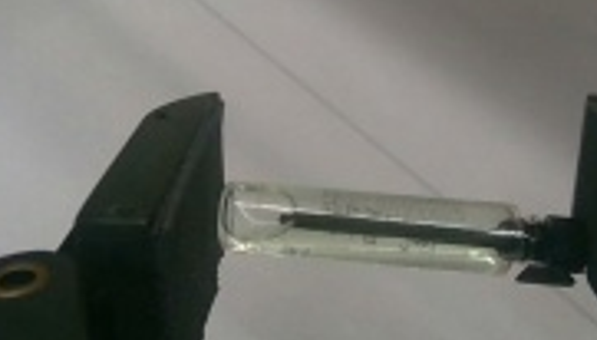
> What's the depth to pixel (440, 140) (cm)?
Roughly 19.5 cm.
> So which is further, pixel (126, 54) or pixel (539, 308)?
Pixel (126, 54).
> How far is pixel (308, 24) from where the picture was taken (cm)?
Roughly 21.8 cm.
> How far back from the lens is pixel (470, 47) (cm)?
Roughly 20.6 cm.
